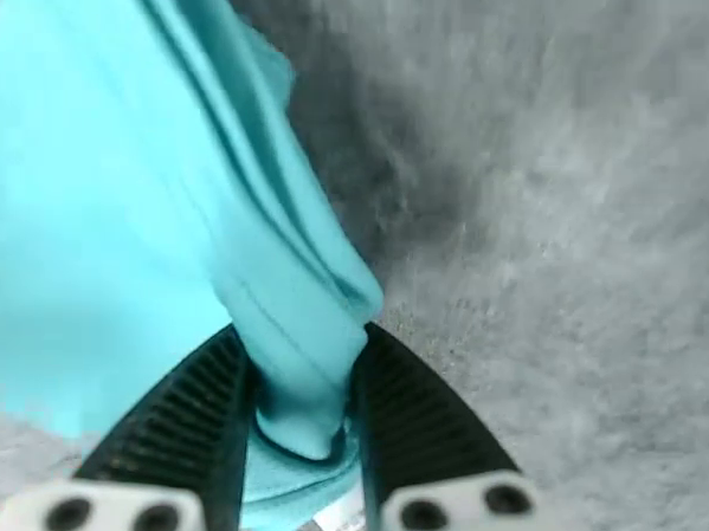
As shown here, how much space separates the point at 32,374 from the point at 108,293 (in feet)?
0.15

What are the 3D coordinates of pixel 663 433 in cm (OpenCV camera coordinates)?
(10.8, 5.9, 19.3)

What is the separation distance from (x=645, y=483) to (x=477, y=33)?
0.567 feet

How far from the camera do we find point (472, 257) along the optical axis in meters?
0.17

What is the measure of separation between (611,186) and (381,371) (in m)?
0.09

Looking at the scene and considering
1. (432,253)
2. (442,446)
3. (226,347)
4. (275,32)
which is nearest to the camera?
(442,446)

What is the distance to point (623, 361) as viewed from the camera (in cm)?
17.9

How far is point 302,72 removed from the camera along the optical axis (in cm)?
14.2

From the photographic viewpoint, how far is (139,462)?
0.08 m

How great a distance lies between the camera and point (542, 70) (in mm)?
138

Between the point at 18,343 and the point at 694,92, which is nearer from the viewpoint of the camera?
the point at 694,92

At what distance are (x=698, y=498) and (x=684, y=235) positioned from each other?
0.11 meters

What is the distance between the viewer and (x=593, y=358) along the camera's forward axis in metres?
0.18

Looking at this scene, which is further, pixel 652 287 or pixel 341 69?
pixel 652 287

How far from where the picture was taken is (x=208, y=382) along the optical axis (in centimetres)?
10.4

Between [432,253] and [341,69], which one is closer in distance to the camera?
[341,69]

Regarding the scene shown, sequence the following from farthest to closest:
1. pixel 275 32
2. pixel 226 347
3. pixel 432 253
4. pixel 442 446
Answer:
pixel 432 253, pixel 275 32, pixel 226 347, pixel 442 446

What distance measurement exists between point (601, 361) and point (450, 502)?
4.87 inches

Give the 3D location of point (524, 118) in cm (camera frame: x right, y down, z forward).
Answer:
(4.5, -3.9, 14.4)

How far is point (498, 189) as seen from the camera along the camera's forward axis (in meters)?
0.15

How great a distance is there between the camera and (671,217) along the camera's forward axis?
0.15 m

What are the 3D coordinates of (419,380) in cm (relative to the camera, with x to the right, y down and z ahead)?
(1.3, 2.3, 10.7)
